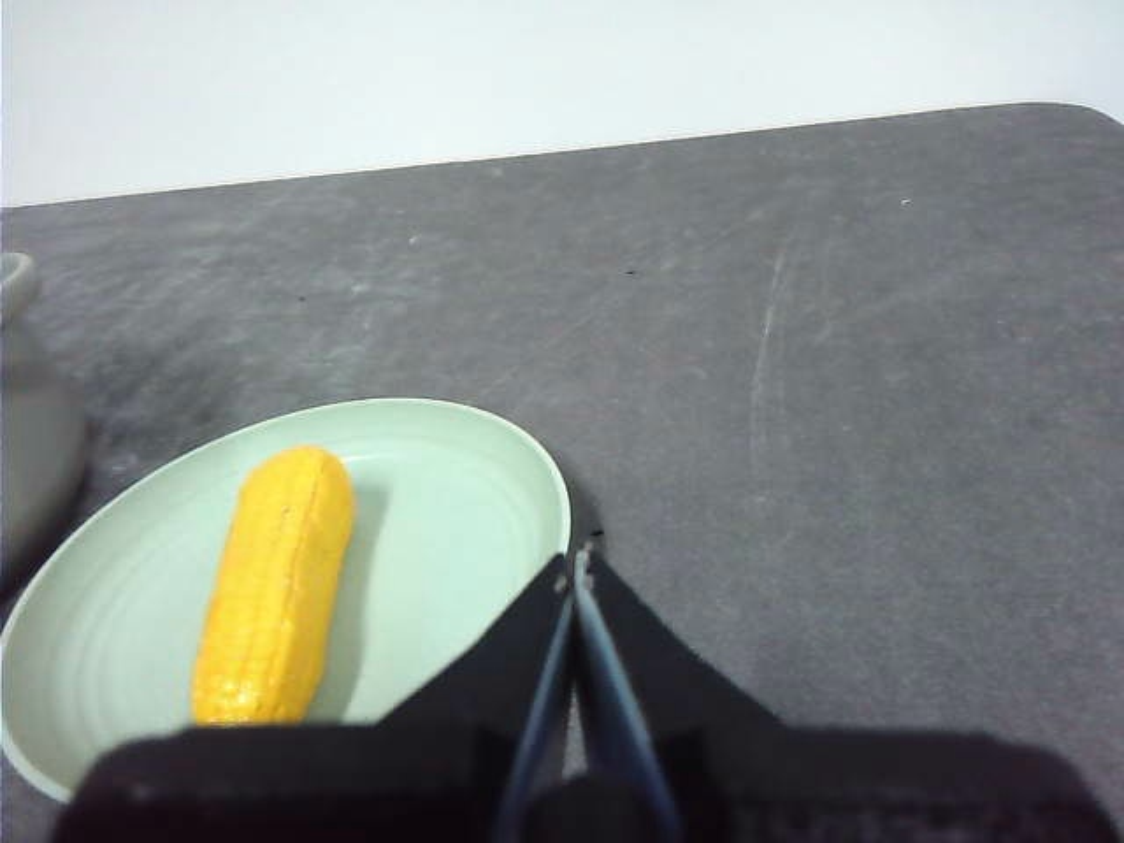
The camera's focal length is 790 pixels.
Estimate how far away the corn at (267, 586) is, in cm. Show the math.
Actual span: about 3.7 cm
Endpoints: (218, 577), (332, 600)
Apparent span = sqrt((332 - 218)^2 + (600 - 577)^2) = 116 px
Distance = focal length * actual span / apparent span = 790 * 3.7 / 116 = 25.2 cm
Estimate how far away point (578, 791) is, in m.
0.08
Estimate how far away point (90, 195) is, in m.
0.83
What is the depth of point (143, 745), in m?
0.06
